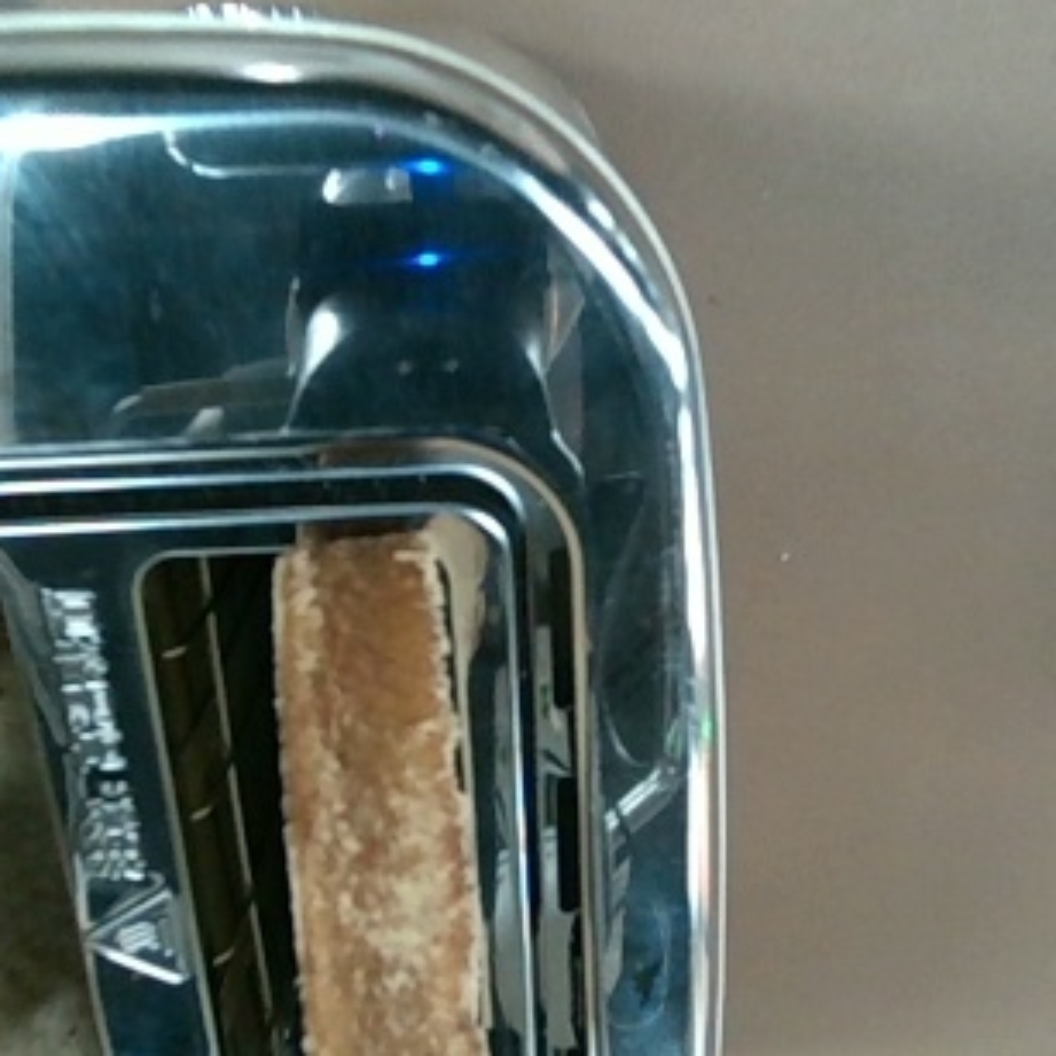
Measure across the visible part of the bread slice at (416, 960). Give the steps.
True size ≈ 1.6 cm
Endpoints: (301, 970), (483, 955)
Apparent size = √((483 − 301)² + (970 − 955)²) = 183 px
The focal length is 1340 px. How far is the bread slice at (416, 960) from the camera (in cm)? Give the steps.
Depth = focal length × true size ÷ apparent size = 1340 × 1.6 ÷ 183 = 11.7 cm
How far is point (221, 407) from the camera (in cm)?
14.2
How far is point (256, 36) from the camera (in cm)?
13.6
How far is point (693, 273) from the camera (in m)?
0.319
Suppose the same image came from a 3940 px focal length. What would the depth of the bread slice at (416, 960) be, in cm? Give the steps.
Depth = focal length × true size ÷ apparent size = 3940 × 1.6 ÷ 183 = 34.4 cm
